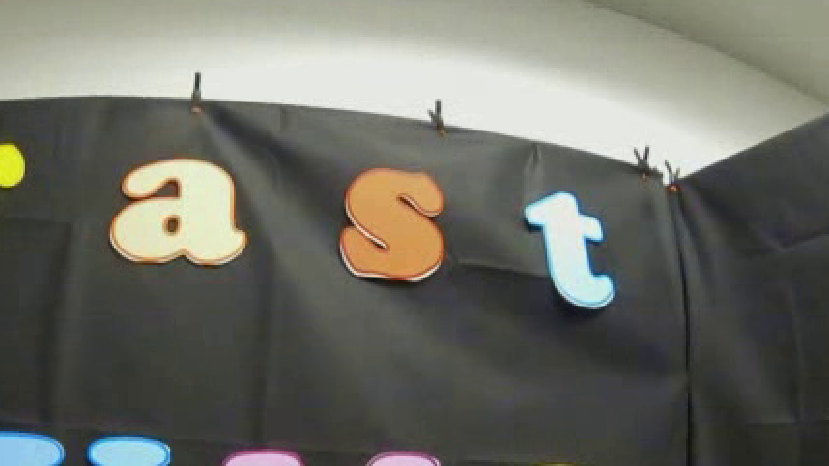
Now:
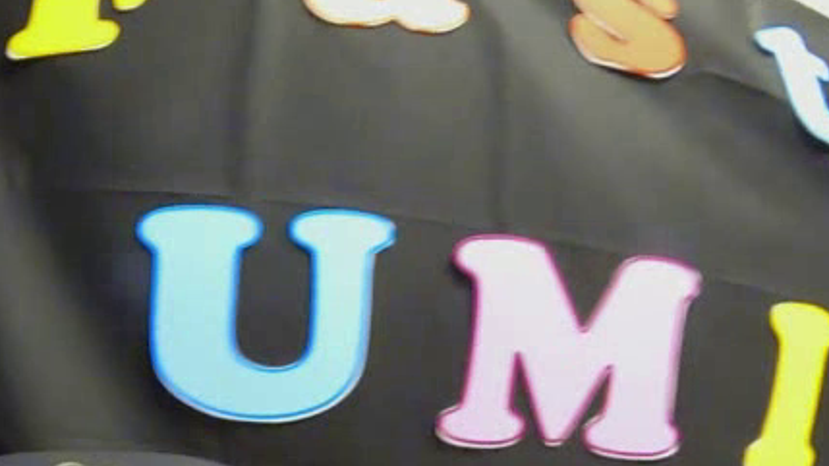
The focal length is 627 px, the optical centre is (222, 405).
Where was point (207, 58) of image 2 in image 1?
[25, 296]
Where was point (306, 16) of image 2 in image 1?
[109, 253]
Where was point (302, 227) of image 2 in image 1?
[97, 451]
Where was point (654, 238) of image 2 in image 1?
[400, 434]
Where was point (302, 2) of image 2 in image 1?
[107, 239]
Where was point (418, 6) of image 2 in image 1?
[203, 238]
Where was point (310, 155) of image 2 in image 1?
[105, 387]
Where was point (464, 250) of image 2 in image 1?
[230, 465]
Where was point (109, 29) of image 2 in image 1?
out of view
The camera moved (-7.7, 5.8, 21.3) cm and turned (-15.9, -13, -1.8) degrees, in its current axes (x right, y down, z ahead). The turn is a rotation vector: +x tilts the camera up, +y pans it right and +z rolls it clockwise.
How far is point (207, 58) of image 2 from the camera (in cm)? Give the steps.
In image 1: (25, 296)
Lens distortion: too large to triangulate
Estimated depth ≈ 77.2 cm
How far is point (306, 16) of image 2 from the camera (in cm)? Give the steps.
In image 1: (109, 253)
Lens distortion: too large to triangulate
Estimated depth ≈ 73.6 cm
